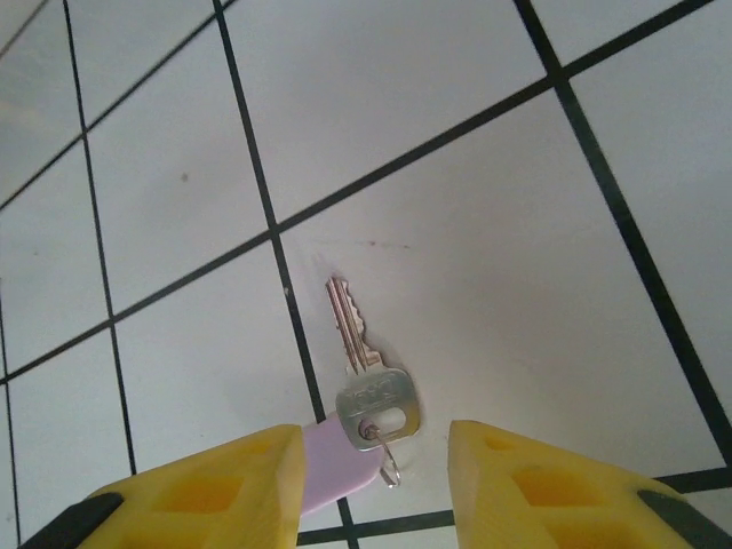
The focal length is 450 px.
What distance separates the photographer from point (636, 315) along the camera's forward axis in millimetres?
101

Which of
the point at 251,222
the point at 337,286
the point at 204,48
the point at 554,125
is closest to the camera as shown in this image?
the point at 554,125

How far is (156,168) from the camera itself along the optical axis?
0.640 ft

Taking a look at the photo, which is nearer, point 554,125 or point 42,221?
point 554,125

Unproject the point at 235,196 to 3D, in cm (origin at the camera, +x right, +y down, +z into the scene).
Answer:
(-4.9, -3.1, 17.0)

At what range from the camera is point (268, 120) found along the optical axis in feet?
0.54

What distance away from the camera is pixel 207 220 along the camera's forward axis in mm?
176

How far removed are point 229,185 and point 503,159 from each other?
0.10 m

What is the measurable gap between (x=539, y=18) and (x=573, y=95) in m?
0.03

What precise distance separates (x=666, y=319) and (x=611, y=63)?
6.3cm

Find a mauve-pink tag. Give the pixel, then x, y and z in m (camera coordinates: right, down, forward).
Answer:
[339,454], at (-0.008, 0.052, 0.133)

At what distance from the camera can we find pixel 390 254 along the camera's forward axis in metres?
0.13

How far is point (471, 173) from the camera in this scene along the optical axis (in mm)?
124

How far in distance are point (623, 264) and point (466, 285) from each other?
0.123 ft

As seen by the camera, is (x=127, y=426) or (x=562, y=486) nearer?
(x=562, y=486)

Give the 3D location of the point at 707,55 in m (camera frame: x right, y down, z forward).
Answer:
(0.077, -0.050, 0.100)

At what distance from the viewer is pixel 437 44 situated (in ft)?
0.44

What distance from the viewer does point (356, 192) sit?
0.14 m

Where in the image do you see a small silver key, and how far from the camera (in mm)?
(371,395), 131 mm
